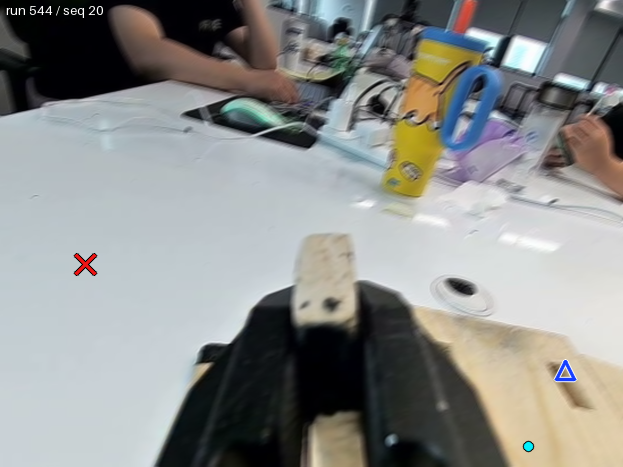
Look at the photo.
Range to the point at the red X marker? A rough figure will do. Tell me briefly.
The camera is 24 centimeters from the point at the red X marker.
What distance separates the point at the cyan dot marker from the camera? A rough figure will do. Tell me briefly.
About 15 centimeters.
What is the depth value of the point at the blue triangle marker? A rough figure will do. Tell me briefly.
The point at the blue triangle marker sits about 20 centimeters away.
